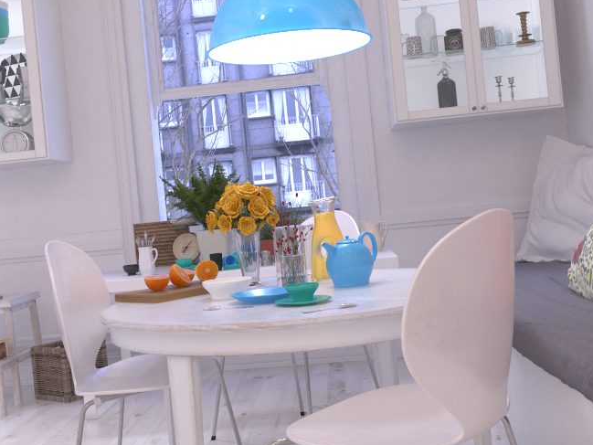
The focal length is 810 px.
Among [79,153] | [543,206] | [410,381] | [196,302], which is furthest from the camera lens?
[79,153]

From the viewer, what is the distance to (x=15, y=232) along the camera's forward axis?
15.1 ft

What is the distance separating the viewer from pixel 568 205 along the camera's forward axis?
3.94 metres

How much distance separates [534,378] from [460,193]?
7.08 feet

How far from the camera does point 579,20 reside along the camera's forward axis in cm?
404

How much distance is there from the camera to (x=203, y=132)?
7879 millimetres

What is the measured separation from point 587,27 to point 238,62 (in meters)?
1.92

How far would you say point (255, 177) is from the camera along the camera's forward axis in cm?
786

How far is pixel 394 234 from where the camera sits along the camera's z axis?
4.48 meters

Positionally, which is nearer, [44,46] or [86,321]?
[86,321]

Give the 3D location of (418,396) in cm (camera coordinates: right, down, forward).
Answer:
(27, 38, 180)

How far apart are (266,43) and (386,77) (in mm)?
1545

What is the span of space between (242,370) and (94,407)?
1.04 metres

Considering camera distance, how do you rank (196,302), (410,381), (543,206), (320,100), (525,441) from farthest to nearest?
(320,100), (543,206), (410,381), (525,441), (196,302)

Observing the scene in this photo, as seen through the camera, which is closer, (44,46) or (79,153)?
(44,46)

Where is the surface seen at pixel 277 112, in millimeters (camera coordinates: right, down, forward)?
(-188, -1065, 7836)

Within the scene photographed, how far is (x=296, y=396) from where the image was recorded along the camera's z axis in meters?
3.76

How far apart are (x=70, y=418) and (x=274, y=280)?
4.96 ft

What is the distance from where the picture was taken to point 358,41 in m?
2.85

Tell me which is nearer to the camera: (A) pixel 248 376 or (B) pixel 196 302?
(B) pixel 196 302

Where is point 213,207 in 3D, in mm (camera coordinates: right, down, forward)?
(-406, -72, 3931)

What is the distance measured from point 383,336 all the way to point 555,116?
293 cm

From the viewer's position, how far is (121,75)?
453cm
